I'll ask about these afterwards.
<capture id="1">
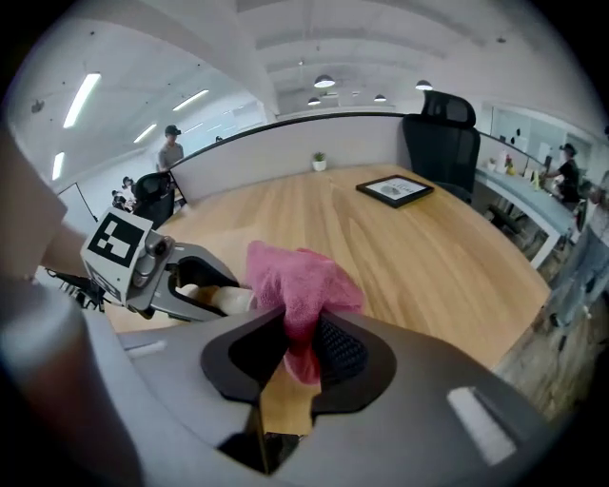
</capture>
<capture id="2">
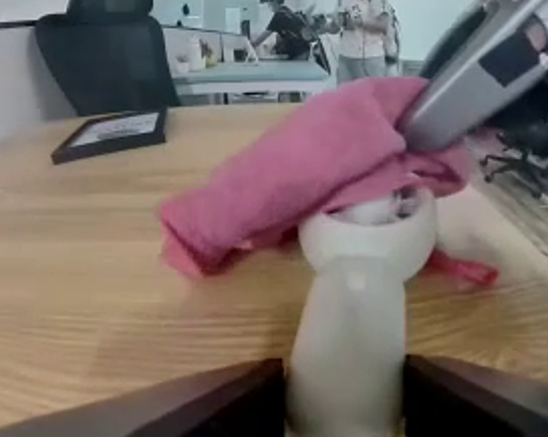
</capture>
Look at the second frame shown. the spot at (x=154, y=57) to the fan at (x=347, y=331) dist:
1202 mm.
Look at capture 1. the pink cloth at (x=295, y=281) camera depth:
102 mm.
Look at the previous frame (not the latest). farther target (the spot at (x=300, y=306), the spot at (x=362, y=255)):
The spot at (x=362, y=255).
